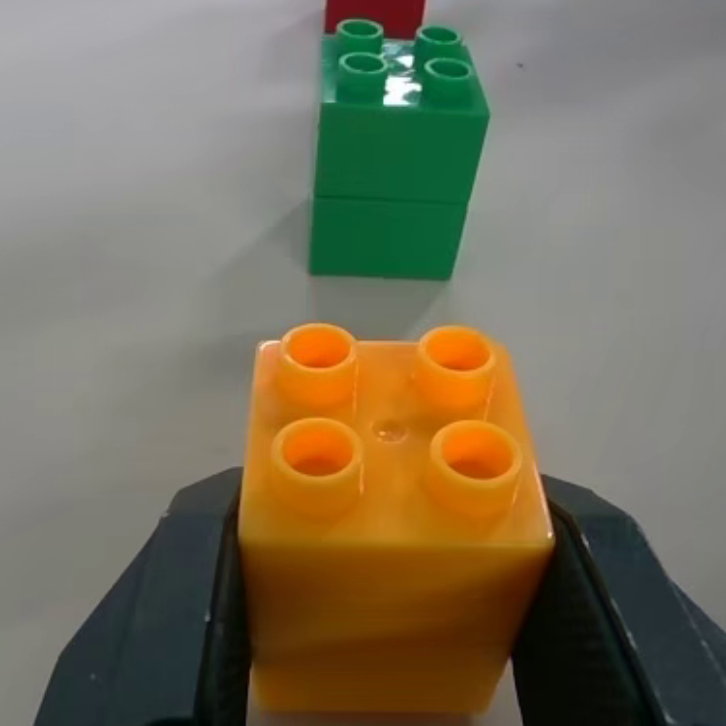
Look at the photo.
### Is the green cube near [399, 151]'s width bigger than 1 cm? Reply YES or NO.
YES

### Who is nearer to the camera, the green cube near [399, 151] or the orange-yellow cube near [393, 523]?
The orange-yellow cube is in front.

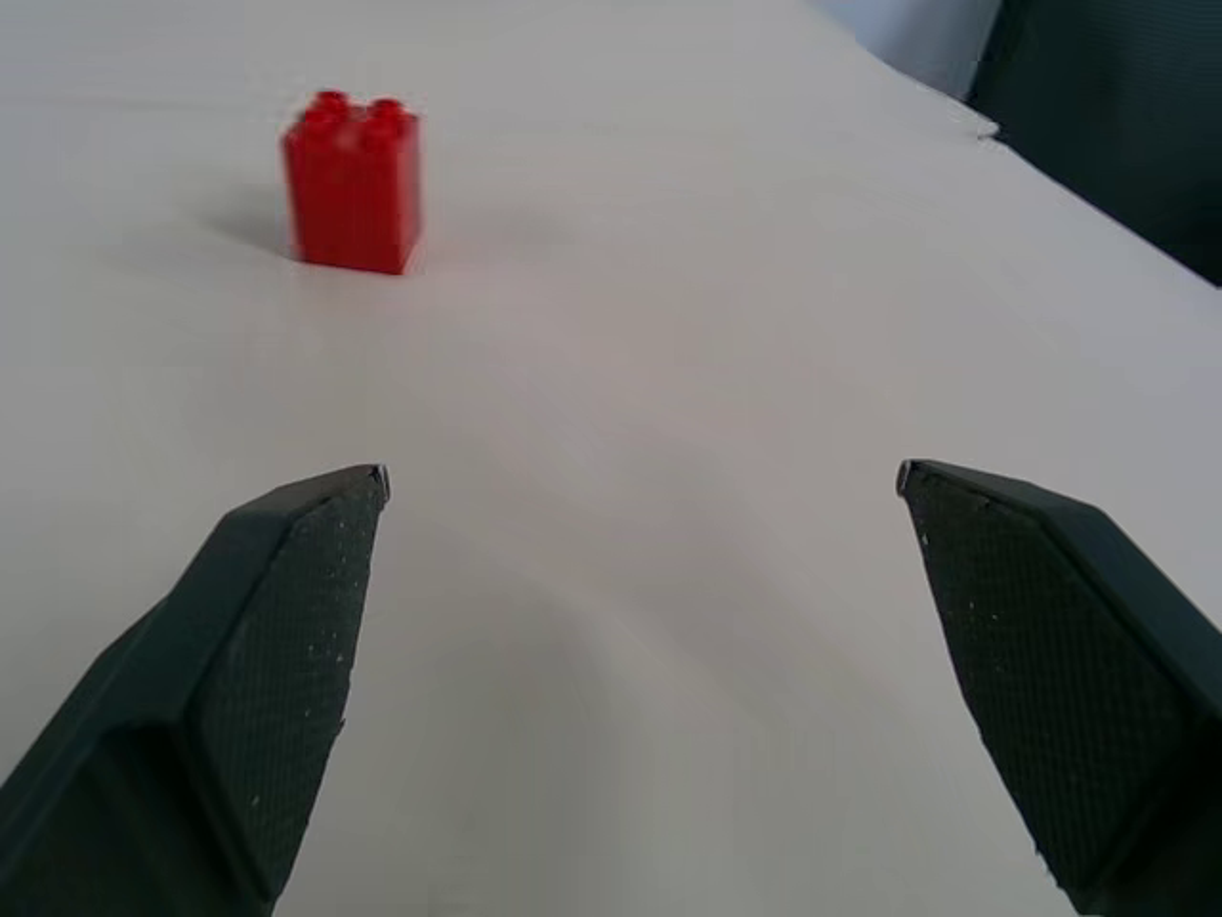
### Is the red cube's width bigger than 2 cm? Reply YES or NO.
YES

